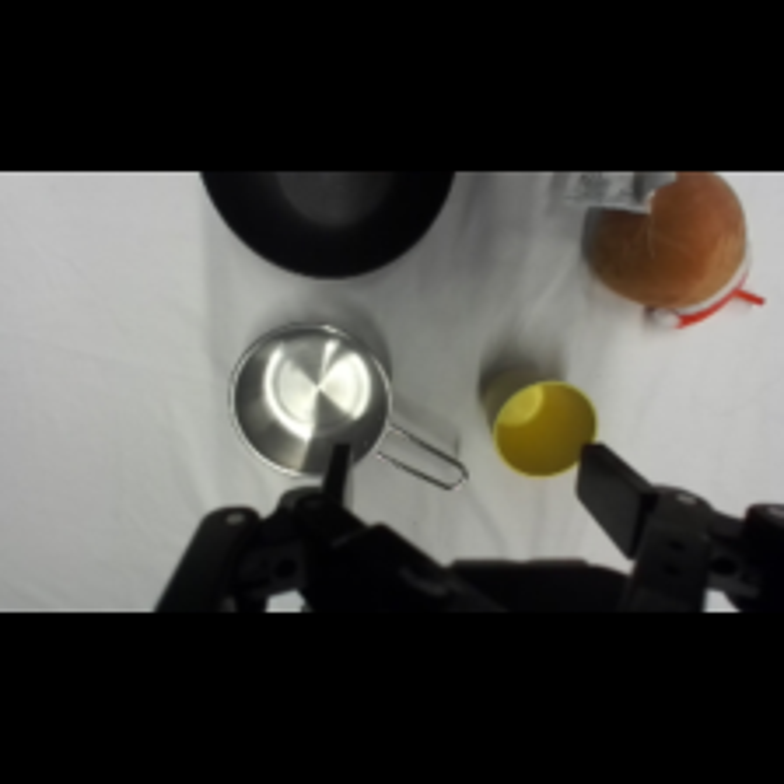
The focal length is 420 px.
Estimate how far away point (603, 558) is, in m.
0.452
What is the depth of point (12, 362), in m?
0.387
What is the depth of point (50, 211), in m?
0.351
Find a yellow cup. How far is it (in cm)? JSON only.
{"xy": [544, 432], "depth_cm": 37.6}
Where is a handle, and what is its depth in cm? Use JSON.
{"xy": [393, 428], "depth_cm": 39.7}
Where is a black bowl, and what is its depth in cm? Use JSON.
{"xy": [313, 225], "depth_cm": 34.9}
